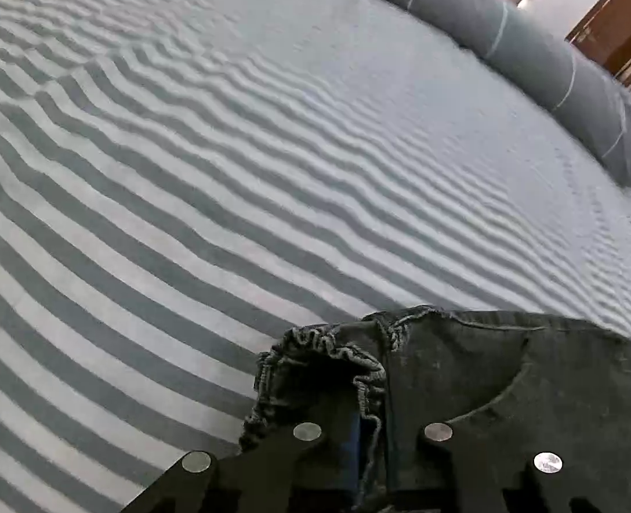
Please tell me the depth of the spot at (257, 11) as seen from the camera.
33.3 cm.
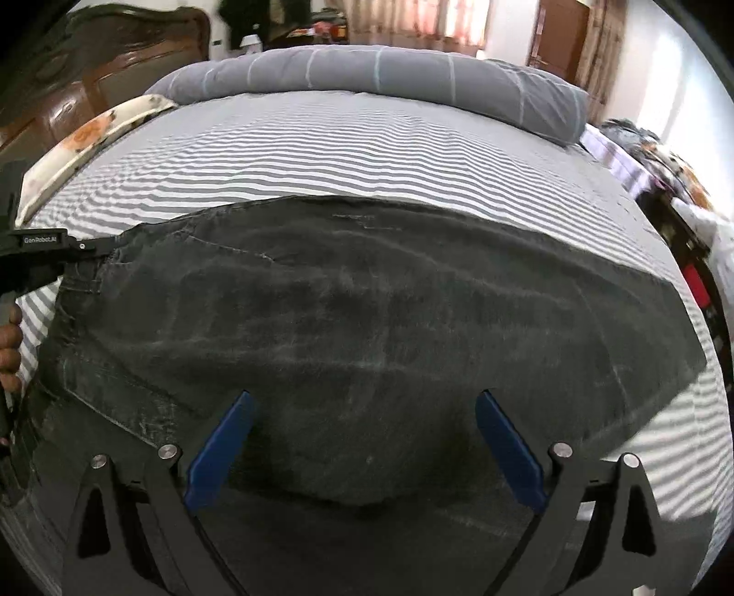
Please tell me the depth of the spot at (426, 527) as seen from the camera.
10.1 cm.
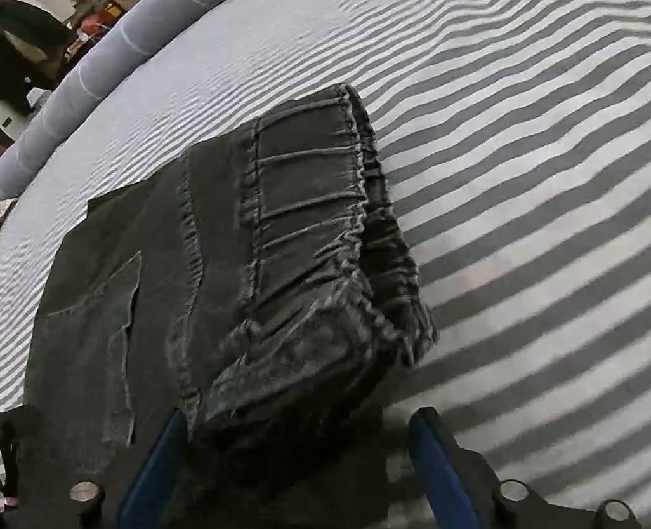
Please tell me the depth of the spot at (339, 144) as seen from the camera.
14.0 cm.
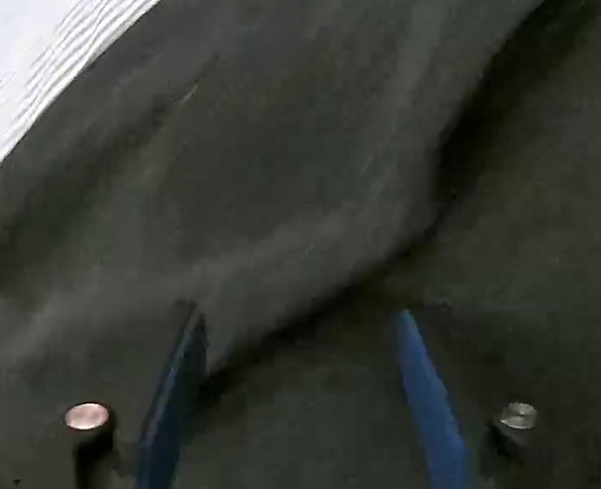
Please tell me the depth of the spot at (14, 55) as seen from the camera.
42.2 cm.
